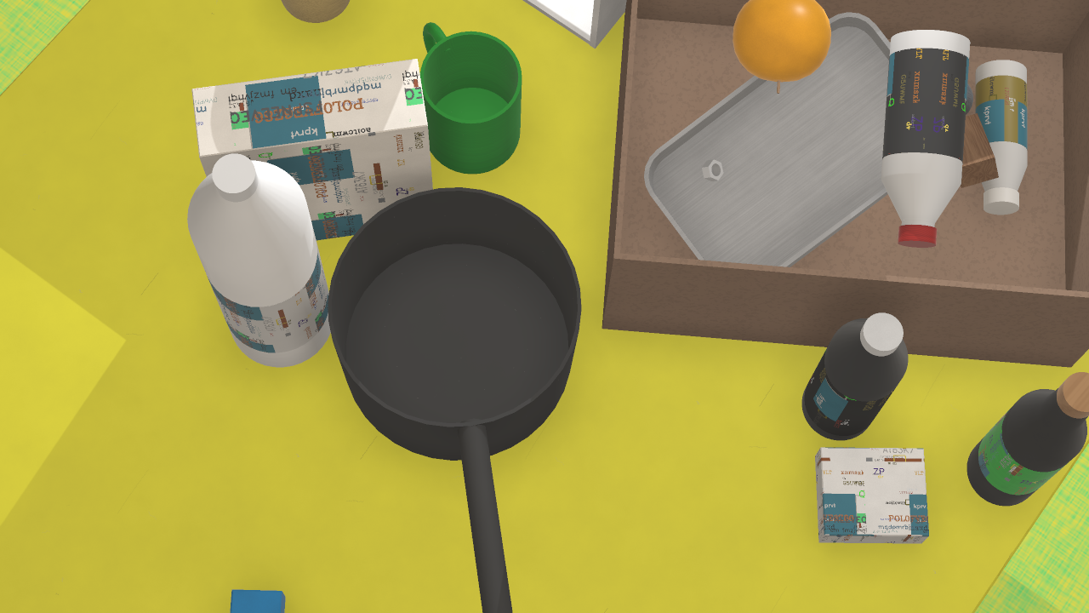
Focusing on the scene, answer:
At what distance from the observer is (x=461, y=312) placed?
1610mm

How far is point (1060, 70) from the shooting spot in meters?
1.700

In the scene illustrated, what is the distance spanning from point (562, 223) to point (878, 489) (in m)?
0.352

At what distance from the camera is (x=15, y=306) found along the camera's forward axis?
5.269 feet

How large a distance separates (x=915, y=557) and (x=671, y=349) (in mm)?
265

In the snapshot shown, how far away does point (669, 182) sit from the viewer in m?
1.630

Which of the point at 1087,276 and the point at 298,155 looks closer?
the point at 298,155

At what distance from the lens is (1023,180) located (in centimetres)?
166.4

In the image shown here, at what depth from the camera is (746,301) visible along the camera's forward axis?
1.520 m

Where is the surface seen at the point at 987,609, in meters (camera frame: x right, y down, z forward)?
(0.526, 0.359, 2.251)

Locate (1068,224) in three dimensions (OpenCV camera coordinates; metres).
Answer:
(0.453, -0.071, 1.640)

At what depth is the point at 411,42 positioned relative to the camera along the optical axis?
1.696 metres

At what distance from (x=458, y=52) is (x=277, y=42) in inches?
7.33

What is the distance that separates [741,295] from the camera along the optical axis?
1508 mm

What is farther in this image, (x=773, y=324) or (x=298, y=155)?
(x=773, y=324)

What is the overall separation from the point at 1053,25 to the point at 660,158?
1.210ft
